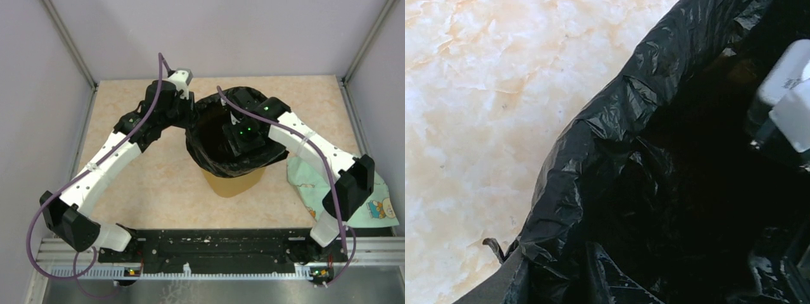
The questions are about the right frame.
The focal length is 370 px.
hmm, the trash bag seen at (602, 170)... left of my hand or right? right
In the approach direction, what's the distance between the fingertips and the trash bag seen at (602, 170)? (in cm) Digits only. 1.3
